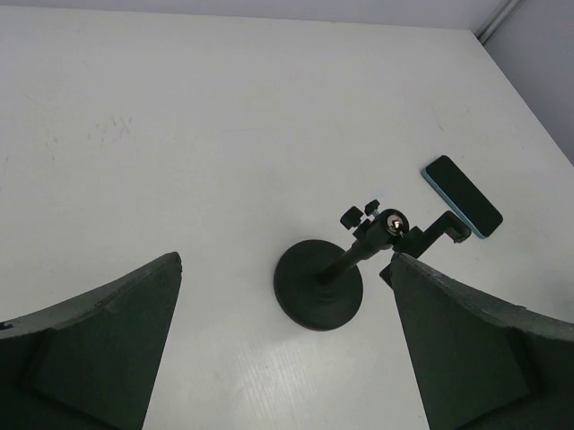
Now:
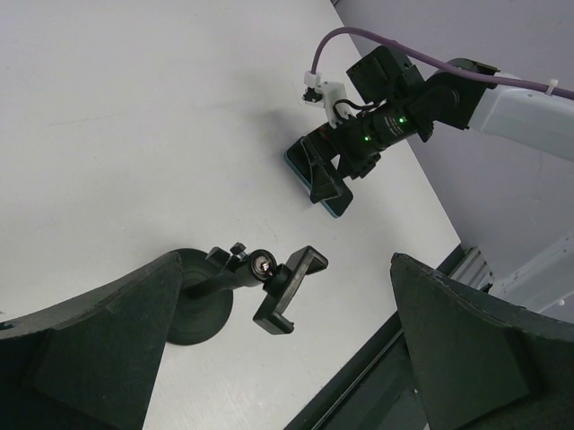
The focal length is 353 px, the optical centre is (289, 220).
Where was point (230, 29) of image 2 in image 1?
[374, 62]
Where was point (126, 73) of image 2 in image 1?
[283, 95]
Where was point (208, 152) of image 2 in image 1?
[347, 161]
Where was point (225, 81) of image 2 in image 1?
[367, 103]
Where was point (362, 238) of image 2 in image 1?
[514, 265]
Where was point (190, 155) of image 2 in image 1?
[330, 161]
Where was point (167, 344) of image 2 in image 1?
[292, 323]
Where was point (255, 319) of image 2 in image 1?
[382, 277]
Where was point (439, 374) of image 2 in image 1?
on the gripper
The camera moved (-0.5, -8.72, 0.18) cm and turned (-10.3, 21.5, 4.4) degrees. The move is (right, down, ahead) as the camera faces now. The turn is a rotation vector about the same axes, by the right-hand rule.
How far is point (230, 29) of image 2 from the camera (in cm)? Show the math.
Same point in image 1: (374, 62)
Lens distortion: small
Corrected for the turn = (374, 62) rotated by (10.3, -21.5, -4.4) degrees = (225, -21)
Disparity in y = -21 - 29 = -50 px
Pixels from centre = -21 - 220 = -241 px
Depth = (focal length × move down - pixels from centre × move ahead) / disparity = (353 × (-8.72) - (-241) × 0.18) / (-50) = (-3078.16 - (-43.38)) / (-50) = -3034.78 / (-50) = 60.7 cm
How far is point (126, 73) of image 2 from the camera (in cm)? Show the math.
Same point in image 1: (283, 95)
Lens distortion: small
Corrected for the turn = (283, 95) rotated by (10.3, -21.5, -4.4) degrees = (121, 8)
Disparity in y = 8 - 73 = -65 px
Pixels from centre = 8 - 220 = -212 px
Depth = (focal length × move down - pixels from centre × move ahead) / disparity = (353 × (-8.72) - (-212) × 0.18) / (-65) = (-3078.16 - (-38.16)) / (-65) = -3040 / (-65) = 46.8 cm
